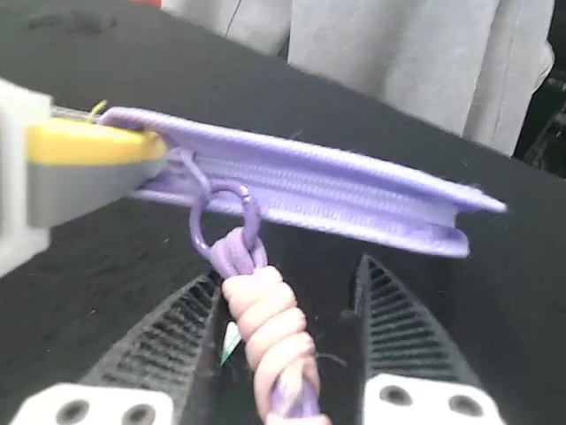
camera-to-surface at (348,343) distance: 22.8 cm
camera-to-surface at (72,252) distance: 25.5 cm
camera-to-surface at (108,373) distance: 8.2 cm
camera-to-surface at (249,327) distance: 10.7 cm
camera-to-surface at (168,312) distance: 10.1 cm
